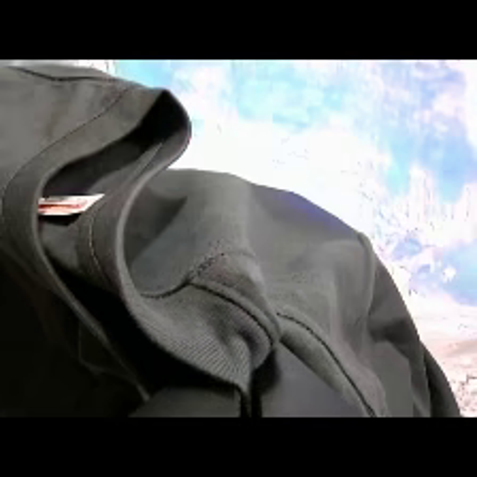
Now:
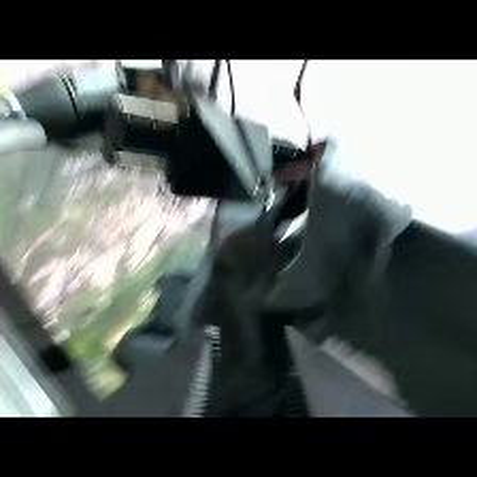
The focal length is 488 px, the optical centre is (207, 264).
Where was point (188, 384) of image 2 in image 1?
on the gripper
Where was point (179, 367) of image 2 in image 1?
on the gripper
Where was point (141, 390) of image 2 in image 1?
on the gripper
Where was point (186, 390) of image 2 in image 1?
on the gripper
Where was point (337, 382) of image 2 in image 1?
on the gripper
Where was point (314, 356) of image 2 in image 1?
on the gripper
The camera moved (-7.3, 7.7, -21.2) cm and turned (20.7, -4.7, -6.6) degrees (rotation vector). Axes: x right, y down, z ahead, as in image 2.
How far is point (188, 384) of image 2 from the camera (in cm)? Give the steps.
Same point in image 1: it moves with the camera, so can't triangulate
Depth: about 12.0 cm
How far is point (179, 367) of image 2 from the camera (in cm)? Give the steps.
Same point in image 1: it moves with the camera, so can't triangulate
Depth: about 12.7 cm
